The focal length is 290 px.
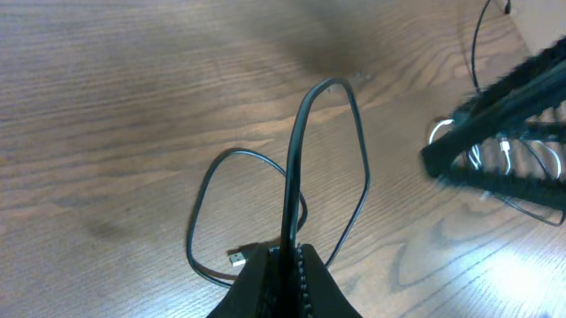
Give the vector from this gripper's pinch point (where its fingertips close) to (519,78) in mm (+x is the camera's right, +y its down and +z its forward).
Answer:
(144, -84, 79)

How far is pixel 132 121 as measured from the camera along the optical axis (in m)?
0.28

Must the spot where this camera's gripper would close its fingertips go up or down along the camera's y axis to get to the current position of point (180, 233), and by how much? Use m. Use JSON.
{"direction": "down", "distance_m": 0.036}

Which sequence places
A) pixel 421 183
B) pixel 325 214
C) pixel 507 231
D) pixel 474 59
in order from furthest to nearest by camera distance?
pixel 474 59
pixel 507 231
pixel 421 183
pixel 325 214

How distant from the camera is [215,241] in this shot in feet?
0.91

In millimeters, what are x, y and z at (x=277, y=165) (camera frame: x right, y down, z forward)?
(-9, 7, 322)

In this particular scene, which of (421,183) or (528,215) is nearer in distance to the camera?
(421,183)

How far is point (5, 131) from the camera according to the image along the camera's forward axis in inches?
9.37

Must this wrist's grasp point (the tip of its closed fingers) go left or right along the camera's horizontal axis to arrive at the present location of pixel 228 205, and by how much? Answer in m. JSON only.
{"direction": "left", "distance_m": 0.057}

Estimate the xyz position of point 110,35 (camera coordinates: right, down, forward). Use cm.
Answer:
(-17.8, -12.7, 29.1)

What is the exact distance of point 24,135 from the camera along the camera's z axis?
0.24 metres

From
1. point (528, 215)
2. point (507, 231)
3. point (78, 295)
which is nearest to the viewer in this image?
point (78, 295)

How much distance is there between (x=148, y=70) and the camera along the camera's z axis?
296 millimetres

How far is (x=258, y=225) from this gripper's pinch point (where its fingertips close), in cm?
20.7

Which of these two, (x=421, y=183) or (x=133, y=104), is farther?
(x=421, y=183)

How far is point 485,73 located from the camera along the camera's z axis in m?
0.53

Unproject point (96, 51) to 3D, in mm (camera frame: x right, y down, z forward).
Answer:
(-187, -107, 281)

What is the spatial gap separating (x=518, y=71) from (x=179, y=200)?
0.926ft

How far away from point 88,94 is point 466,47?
600mm

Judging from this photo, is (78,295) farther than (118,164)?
No

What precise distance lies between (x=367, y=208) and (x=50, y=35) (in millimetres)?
378

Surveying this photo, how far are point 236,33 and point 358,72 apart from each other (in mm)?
176

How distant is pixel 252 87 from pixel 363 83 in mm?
166

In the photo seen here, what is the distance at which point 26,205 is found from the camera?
231mm

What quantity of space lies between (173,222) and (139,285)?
0.06m

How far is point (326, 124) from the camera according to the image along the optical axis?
363 mm

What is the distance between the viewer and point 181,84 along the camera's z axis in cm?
30.5
